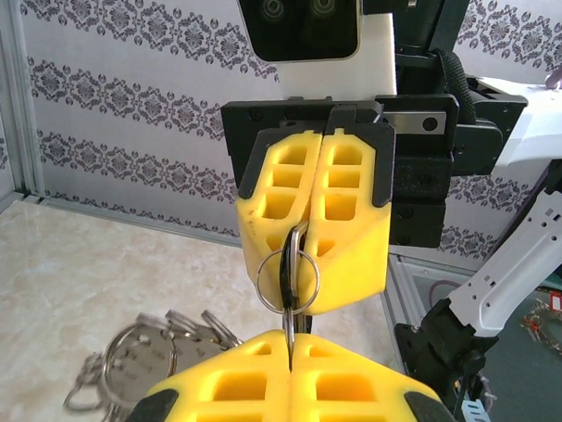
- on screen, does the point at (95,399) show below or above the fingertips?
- Below
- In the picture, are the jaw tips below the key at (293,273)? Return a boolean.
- True
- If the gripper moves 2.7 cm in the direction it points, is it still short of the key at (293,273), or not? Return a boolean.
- False
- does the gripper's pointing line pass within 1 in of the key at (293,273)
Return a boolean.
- True
